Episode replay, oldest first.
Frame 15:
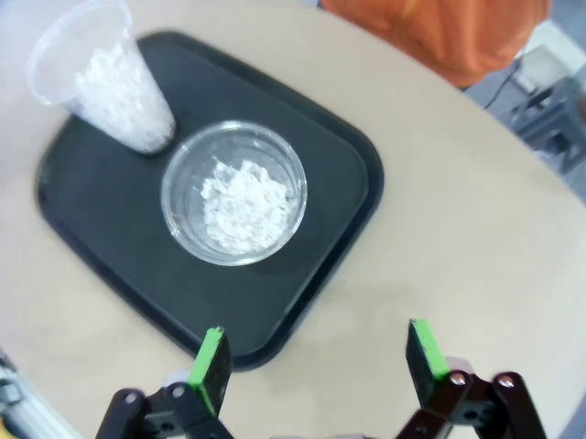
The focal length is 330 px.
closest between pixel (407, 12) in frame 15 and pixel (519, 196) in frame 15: pixel (519, 196) in frame 15
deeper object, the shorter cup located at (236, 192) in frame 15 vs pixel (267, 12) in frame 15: pixel (267, 12) in frame 15
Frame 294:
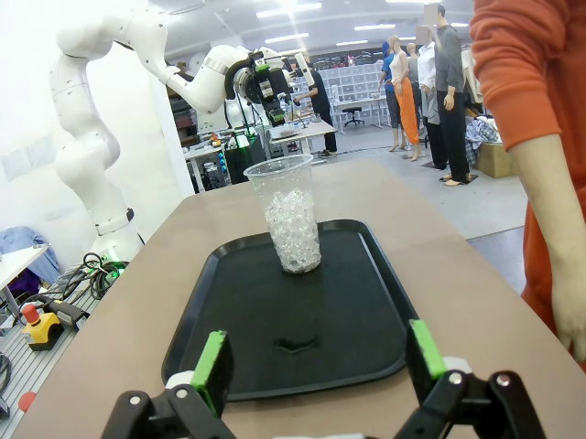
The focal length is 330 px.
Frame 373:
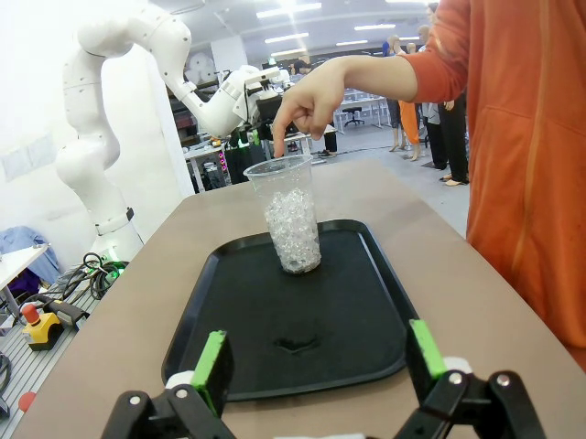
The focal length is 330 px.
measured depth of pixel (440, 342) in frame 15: 274mm
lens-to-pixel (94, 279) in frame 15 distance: 329mm
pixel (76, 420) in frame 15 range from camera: 308mm
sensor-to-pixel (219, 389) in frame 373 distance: 117mm
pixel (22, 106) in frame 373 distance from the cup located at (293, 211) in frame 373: 2365mm
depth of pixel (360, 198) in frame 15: 304mm
